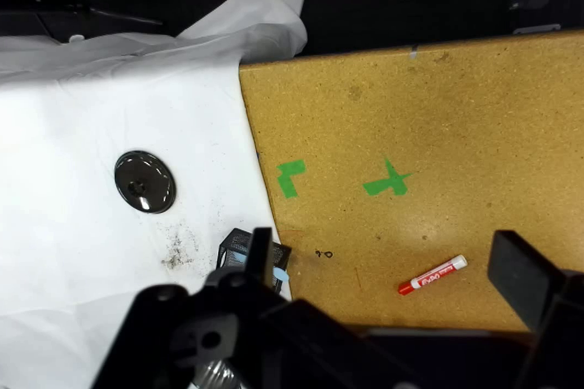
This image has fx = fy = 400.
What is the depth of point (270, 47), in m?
0.633
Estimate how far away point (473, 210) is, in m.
0.602
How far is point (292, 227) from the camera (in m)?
0.695
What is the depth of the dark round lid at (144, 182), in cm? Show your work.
Real span ≈ 12.2 cm
Edge pixels: (120, 157), (169, 207)
Span in the image = √((169 - 120)² + (207 - 157)²) = 70 px
Depth = focal length · real span / span in the image = 400 · 12.2 / 70 = 69.7 cm
